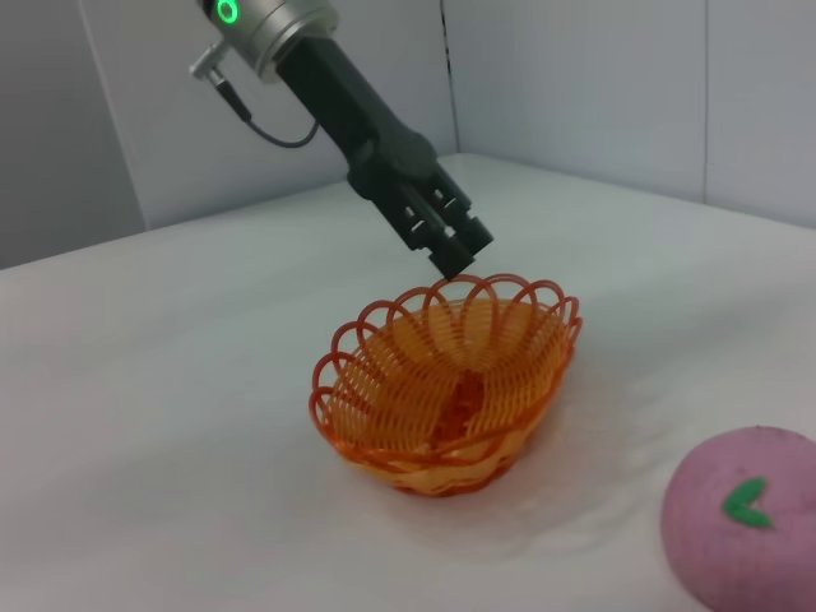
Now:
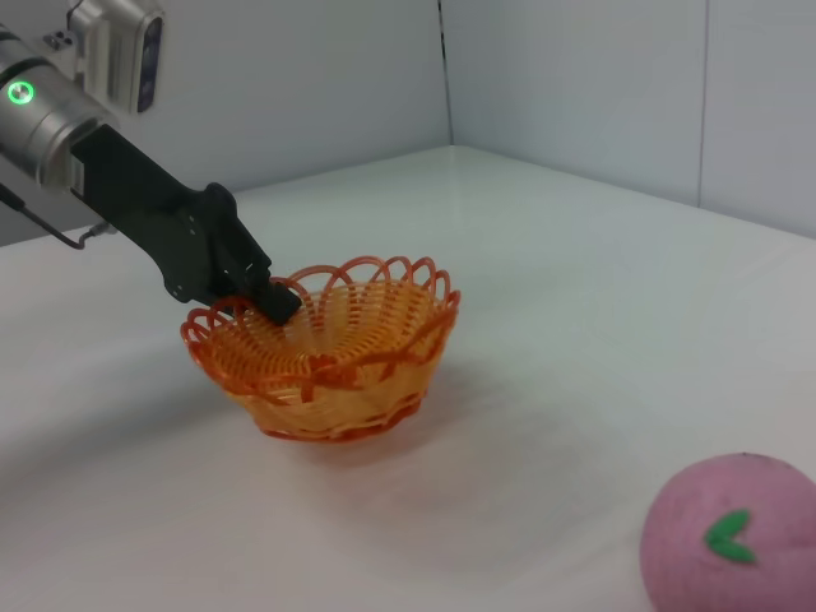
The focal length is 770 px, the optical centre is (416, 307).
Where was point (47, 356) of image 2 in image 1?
[77, 362]
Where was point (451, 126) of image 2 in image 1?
[458, 133]
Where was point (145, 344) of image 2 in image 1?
[172, 349]
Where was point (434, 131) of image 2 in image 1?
[440, 138]
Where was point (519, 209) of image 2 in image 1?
[528, 211]
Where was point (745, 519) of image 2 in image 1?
[761, 486]
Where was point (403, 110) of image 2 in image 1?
[410, 118]
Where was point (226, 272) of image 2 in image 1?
moved
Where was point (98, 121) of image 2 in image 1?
moved
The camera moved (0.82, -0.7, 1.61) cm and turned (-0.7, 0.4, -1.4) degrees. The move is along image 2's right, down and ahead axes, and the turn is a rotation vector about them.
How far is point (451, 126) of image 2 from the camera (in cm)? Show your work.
Same point in image 1: (458, 133)
Lens distortion: small
Corrected for the turn = (458, 133) rotated by (0.7, -0.4, 1.4) degrees = (457, 124)
Parallax in x = 457 - 451 = 6 px, too small to triangulate
Depth by eye ≈ 103.3 cm
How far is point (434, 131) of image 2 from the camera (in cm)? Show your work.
Same point in image 1: (440, 138)
Lens distortion: small
Corrected for the turn = (440, 138) rotated by (0.7, -0.4, 1.4) degrees = (439, 129)
Parallax in x = 439 - 434 = 5 px, too small to triangulate
Depth by eye ≈ 102.8 cm
